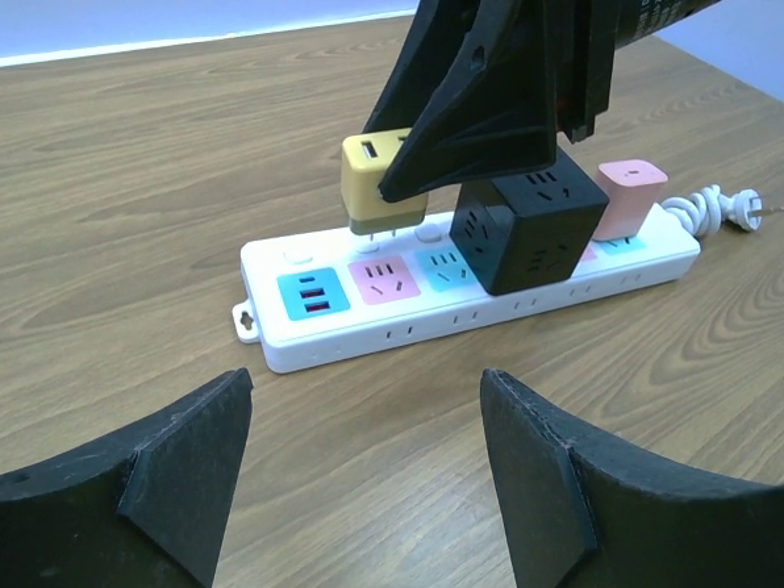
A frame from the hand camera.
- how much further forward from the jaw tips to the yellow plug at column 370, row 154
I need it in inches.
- The yellow plug at column 370, row 154: 5 in.
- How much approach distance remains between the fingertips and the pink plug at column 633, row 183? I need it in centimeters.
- Still 18 cm.
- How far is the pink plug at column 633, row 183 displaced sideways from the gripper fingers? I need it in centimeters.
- From here, 16 cm right.
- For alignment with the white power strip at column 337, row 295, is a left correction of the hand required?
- Yep
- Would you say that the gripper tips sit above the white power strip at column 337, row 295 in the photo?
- Nope.
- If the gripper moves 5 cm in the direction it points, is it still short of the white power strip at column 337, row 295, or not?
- Yep
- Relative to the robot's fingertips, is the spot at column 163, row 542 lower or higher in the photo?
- The spot at column 163, row 542 is lower in the photo.
